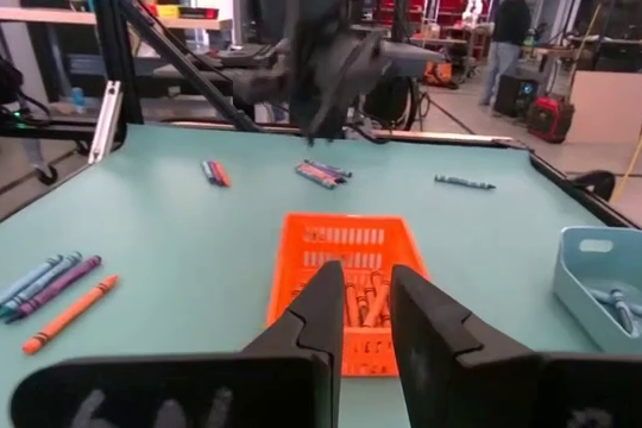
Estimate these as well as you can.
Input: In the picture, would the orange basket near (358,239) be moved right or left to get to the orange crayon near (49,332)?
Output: left
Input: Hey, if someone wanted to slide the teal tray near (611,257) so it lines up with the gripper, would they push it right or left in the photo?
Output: left
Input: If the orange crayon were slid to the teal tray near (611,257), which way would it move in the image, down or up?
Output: up
